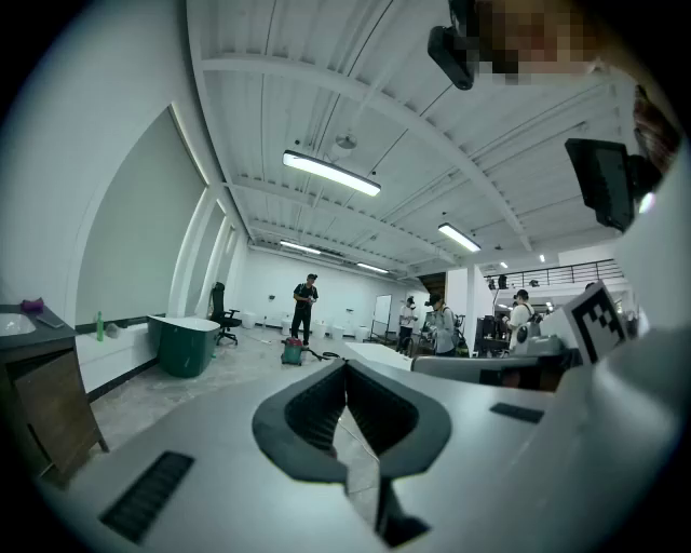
Measured from the camera, the spot at pixel (472,310) sits behind the spot at pixel (256,198) by 0.49 meters.
The distance from the camera to the spot at pixel (347,203) comes out to 2.76 meters.
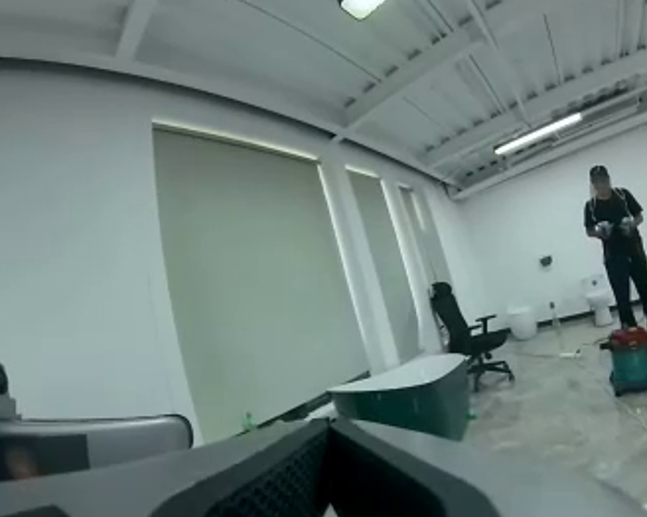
The distance from the camera to the spot at pixel (125,40) comes out to 1.27 meters.
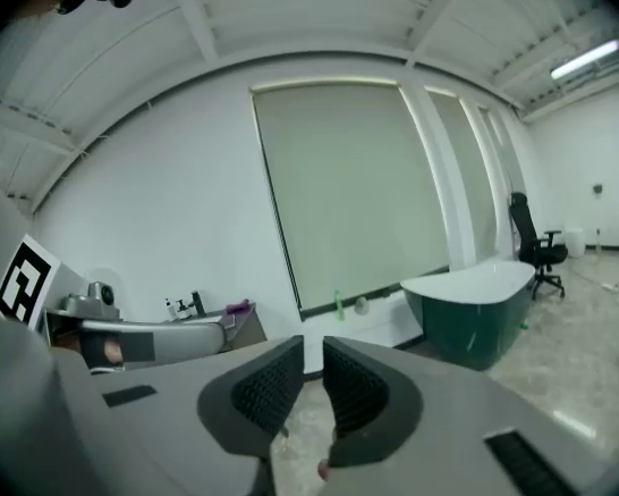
The distance from the camera to the spot at pixel (251,299) comes out to 1.17 meters.
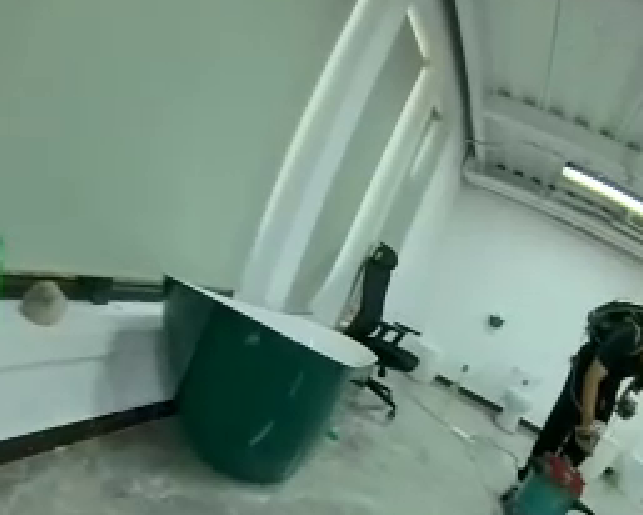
The distance from the camera to the spot at pixel (56,426) comes out to 1.03 meters.
